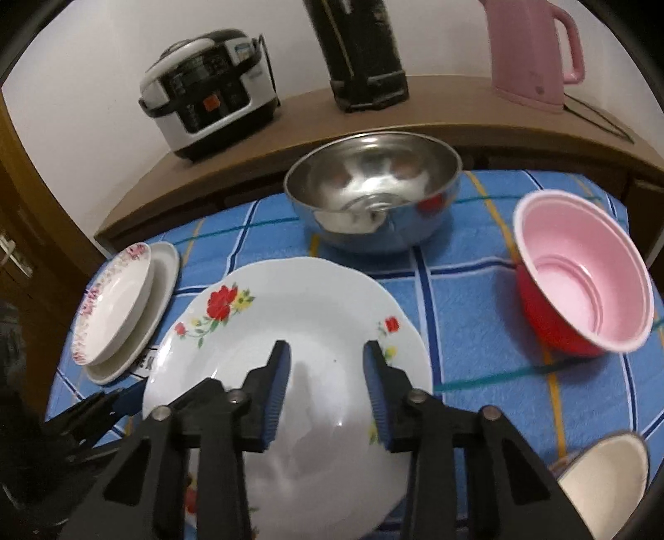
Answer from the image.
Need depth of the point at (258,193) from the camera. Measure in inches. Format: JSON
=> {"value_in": 12.1}
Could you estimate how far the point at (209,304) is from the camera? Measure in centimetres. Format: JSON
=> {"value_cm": 16.9}
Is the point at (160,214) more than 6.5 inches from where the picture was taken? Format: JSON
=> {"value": true}
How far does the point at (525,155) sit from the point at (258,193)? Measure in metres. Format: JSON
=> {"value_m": 0.347}
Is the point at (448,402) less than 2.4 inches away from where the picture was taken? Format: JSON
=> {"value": false}
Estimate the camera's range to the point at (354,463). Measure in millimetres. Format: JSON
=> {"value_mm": 99}
